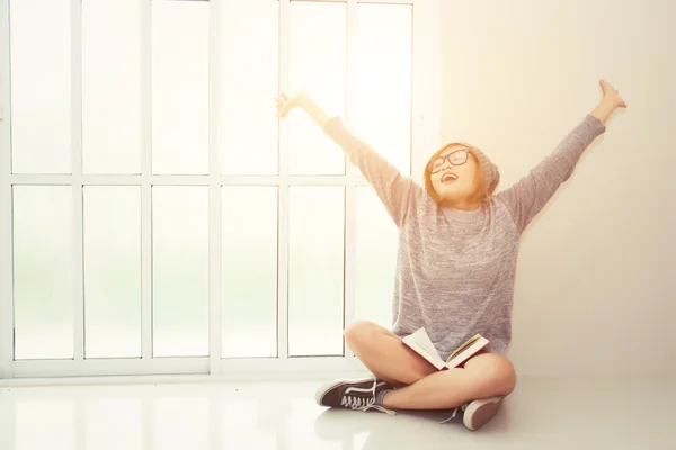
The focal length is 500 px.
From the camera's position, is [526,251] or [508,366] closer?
[508,366]

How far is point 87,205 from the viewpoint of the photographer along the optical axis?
6.50 ft

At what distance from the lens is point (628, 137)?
197 centimetres

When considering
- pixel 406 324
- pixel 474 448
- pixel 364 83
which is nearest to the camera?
pixel 474 448

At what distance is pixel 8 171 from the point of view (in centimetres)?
190

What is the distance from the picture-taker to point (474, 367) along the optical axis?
147cm

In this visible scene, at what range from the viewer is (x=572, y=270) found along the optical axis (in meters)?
1.97

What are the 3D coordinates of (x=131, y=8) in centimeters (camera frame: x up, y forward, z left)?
(85, 197, 81)

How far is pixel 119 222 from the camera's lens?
2.00 metres

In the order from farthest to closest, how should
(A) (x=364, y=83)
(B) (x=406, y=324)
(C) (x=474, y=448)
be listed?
(A) (x=364, y=83), (B) (x=406, y=324), (C) (x=474, y=448)

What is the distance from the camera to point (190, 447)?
1.35 metres

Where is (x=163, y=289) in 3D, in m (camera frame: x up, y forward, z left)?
(-0.27, 2.06, 0.71)

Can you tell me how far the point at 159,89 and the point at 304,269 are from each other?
0.92m

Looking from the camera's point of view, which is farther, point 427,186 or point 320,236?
point 320,236

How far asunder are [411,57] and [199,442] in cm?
154

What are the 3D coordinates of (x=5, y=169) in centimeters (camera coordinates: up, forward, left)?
(21, 190, 126)

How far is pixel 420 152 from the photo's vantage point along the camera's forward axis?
76.0 inches

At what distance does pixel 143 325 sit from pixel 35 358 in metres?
0.45

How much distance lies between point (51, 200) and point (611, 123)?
2219 millimetres

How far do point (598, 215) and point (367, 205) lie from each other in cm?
91

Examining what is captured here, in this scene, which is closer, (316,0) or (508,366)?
(508,366)

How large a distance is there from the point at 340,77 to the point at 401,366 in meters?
1.14

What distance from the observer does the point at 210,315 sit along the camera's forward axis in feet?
6.41
